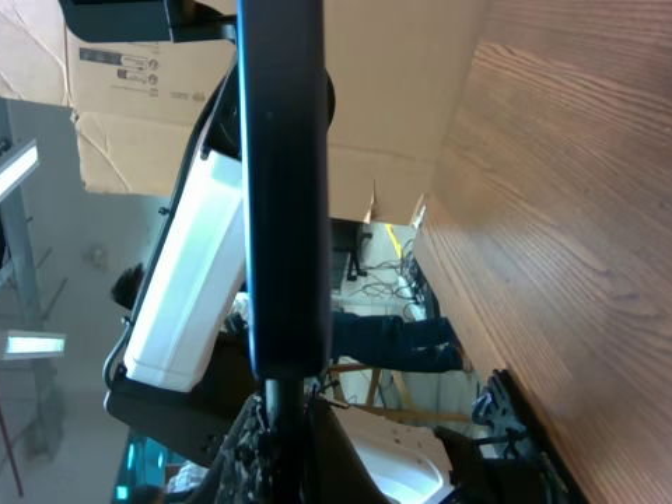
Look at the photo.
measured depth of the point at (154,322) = 0.3 m.
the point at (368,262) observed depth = 4.0 m.
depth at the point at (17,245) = 4.2 m.
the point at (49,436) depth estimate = 5.0 m.
